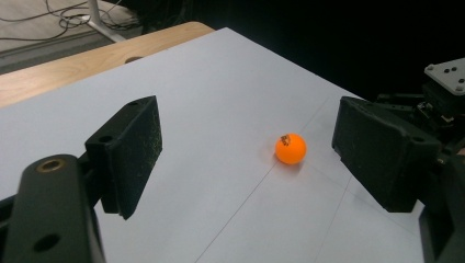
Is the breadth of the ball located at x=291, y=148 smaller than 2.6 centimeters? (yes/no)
No.
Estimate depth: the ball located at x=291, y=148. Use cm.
The depth is 29.8 centimeters.
